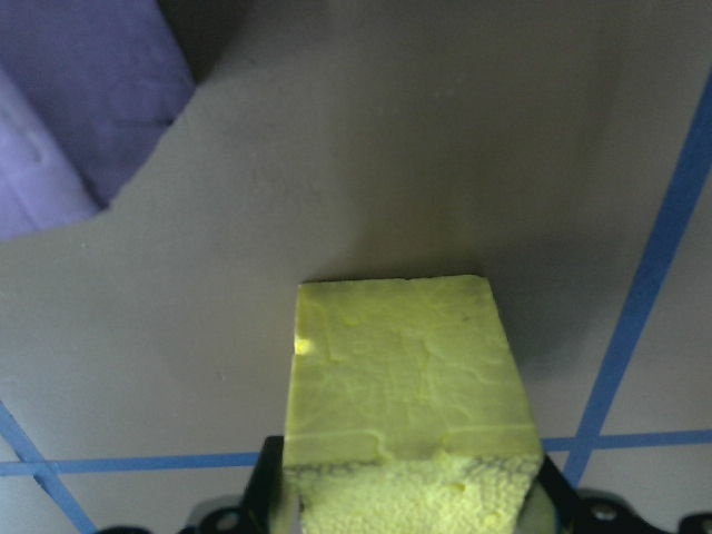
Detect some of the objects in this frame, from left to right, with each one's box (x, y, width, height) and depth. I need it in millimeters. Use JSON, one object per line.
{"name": "purple cloth", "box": [0, 0, 195, 207], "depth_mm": 86}
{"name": "purple cloth", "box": [0, 69, 98, 171], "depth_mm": 76}

